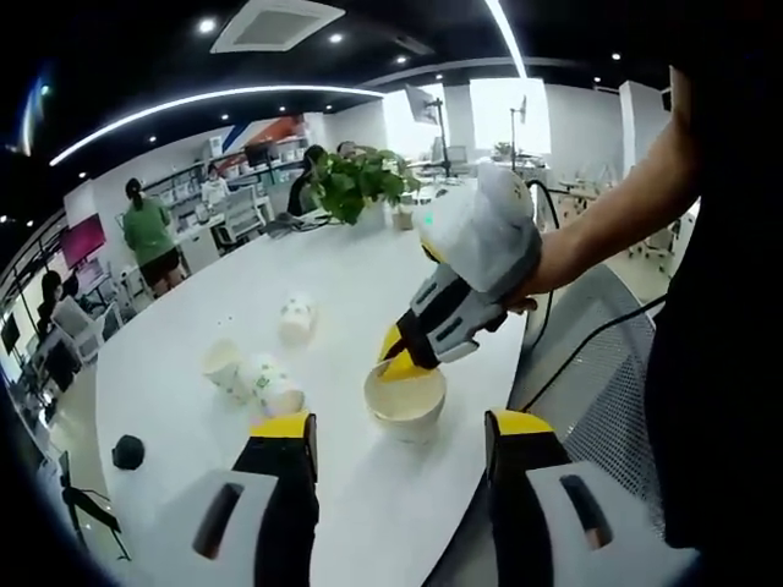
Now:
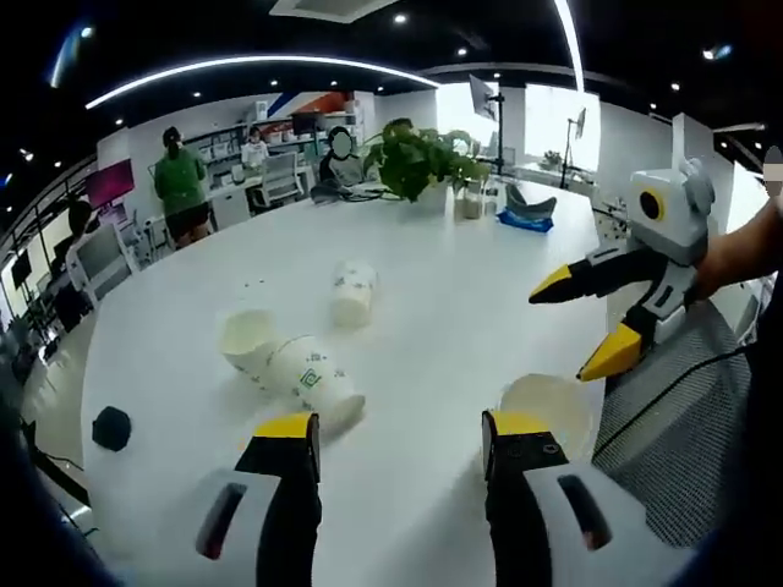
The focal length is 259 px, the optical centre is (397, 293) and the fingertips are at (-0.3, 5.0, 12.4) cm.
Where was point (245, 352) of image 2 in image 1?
[217, 370]
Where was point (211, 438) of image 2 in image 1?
[204, 445]
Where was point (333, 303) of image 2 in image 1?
[281, 327]
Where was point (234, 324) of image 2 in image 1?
[210, 352]
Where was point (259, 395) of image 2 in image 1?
[235, 404]
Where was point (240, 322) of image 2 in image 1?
[214, 349]
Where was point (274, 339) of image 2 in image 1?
[238, 359]
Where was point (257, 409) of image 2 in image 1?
[235, 414]
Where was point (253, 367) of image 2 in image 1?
[226, 381]
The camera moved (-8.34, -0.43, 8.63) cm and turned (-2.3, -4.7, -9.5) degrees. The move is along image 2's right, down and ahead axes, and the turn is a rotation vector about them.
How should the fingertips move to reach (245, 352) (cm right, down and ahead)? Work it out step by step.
Same point in image 1: (217, 370)
Lens distortion: too large to triangulate
Depth by eye ≈ 21.3 cm
Right of the camera ≈ -14.5 cm
Down from the camera ≈ 5.7 cm
Offset = (right, down, depth) − fingertips = (-14.5, 5.7, 21.3) − (-0.3, 5.0, 12.4) = (-14.2, 0.7, 8.9) cm
Between the fingers? no
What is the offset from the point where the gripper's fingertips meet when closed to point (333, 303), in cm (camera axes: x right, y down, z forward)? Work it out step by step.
Same point in image 1: (281, 327)
Lens distortion: too large to triangulate
Depth by eye ≈ 33.9 cm
Right of the camera ≈ -8.5 cm
Down from the camera ≈ 1.4 cm
Offset = (right, down, depth) − fingertips = (-8.5, 1.4, 33.9) − (-0.3, 5.0, 12.4) = (-8.2, -3.6, 21.5) cm
Between the fingers? no
